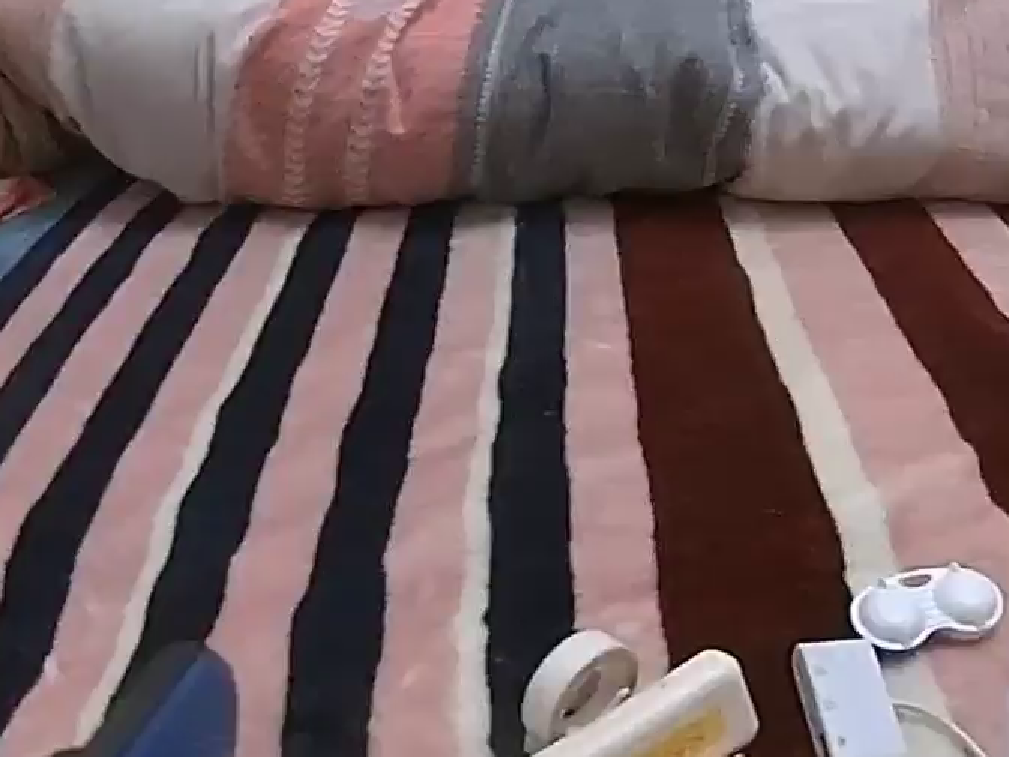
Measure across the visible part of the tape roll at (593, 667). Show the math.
Actual size ~ 4.0 cm
Opposite edges: (522, 715), (628, 649)
Size in the image = sqrt((628 - 522)**2 + (715 - 649)**2) = 125 px
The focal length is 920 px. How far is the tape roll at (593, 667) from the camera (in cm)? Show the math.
Depth = focal length * actual size / size in the image = 920 * 4.0 / 125 = 29.4 cm
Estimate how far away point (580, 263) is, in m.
0.564
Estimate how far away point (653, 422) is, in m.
0.425
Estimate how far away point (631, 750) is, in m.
0.268
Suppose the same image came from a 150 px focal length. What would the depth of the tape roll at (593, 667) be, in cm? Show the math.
Depth = focal length * actual size / size in the image = 150 * 4.0 / 125 = 4.8 cm
